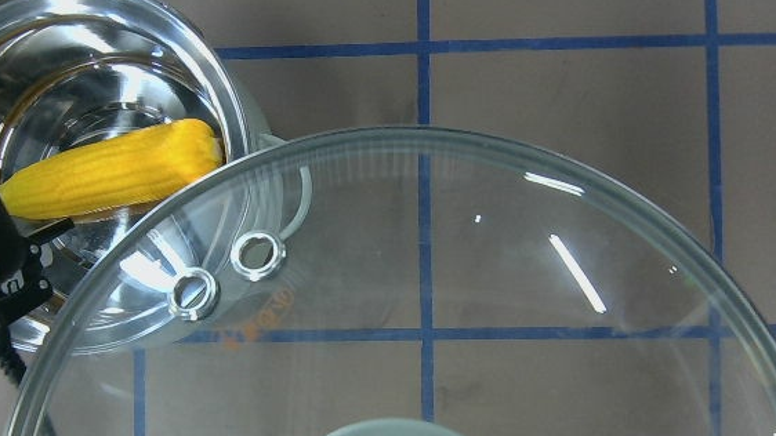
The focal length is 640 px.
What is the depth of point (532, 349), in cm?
52.1
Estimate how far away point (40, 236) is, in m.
0.393
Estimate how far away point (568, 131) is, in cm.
51.9
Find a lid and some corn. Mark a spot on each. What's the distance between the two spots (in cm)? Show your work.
Lid: at (453, 330), depth: about 52.1 cm
Corn: at (137, 167), depth: about 43.8 cm
Gap in the image plane: about 25.9 cm
Depth gap = 52.1 - 43.8 = 8.3 cm
Distance = sqrt(gap in the image plane^2 + depth gap^2) = sqrt(25.9^2 + 8.3^2) = 27.2 cm
